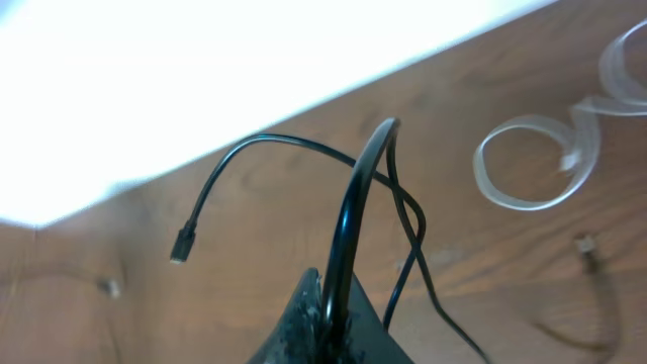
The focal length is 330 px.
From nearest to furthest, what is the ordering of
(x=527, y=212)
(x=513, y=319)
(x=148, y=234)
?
(x=513, y=319)
(x=527, y=212)
(x=148, y=234)

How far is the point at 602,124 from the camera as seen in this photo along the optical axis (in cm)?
36.1

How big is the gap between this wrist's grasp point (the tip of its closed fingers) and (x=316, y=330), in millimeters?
28

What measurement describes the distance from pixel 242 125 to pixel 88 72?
25.5 cm

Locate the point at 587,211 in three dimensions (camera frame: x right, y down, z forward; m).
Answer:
(0.279, 0.033, 0.338)

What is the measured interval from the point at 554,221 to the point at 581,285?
0.218 ft

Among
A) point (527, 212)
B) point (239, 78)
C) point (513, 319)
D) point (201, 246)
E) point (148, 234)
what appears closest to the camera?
point (513, 319)

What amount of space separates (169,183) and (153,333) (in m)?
0.303

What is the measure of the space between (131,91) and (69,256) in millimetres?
544

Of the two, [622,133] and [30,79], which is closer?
[622,133]

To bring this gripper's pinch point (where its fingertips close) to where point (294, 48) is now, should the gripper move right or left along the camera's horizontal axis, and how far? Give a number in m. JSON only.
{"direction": "left", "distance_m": 0.038}

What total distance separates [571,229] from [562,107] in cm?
14.8

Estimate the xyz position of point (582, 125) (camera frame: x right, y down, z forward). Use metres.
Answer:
(0.299, -0.062, 0.369)

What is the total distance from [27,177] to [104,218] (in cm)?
18.5

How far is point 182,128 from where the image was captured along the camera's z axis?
63.7 centimetres

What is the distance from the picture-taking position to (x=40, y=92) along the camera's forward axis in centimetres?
52.5

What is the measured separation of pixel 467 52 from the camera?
1.567 ft

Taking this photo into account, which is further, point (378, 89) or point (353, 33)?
point (378, 89)

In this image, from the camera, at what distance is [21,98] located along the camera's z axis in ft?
1.750

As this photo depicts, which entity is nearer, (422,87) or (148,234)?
(422,87)

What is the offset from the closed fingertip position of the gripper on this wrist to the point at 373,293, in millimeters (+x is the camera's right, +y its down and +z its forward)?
(68, 109, 321)

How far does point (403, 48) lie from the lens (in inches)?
19.69

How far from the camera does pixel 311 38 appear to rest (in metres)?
0.475

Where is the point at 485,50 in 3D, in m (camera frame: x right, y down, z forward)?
(0.236, -0.186, 0.464)

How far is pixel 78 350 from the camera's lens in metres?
0.662

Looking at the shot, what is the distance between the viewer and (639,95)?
35.4 centimetres

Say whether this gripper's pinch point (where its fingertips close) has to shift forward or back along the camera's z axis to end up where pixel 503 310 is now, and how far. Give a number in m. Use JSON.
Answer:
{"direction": "forward", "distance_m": 0.247}
